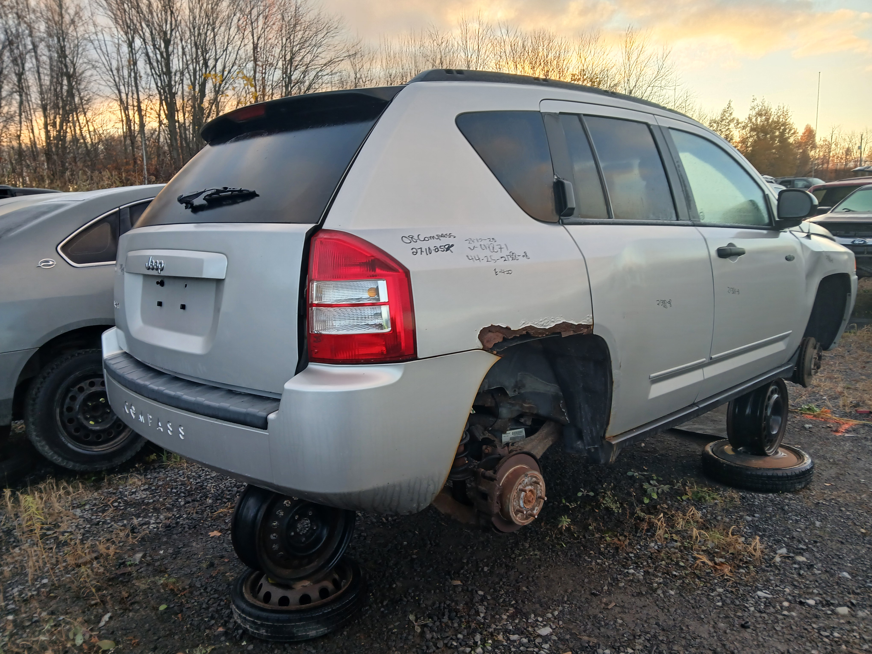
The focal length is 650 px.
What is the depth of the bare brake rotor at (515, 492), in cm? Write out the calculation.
Edge pixels: (501, 459), (525, 525)
Physical size ≈ 23.1 cm
Size in pixels = √((525 − 501)² + (525 − 459)²) = 70 px
Distance from the camera = focal length × physical size / size in pixels = 650 × 23.1 / 70 = 214.5 cm
